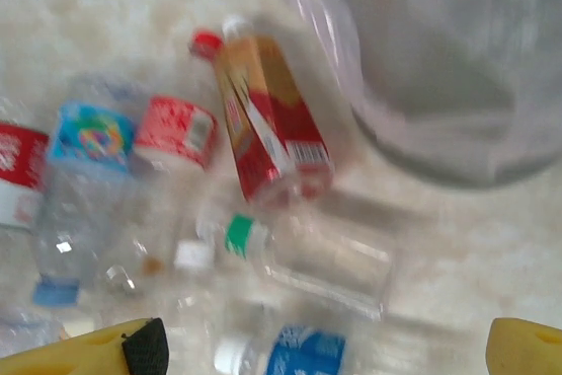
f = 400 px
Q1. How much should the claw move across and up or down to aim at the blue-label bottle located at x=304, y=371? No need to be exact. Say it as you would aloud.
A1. One centimetre left, then fifteen centimetres down.

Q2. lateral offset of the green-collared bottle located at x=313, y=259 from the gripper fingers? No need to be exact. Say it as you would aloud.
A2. One centimetre left.

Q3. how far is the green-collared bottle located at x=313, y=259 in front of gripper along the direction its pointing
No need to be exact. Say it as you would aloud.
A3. Twenty-one centimetres.

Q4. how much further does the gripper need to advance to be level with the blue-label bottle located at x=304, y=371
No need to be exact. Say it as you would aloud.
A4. Eleven centimetres.

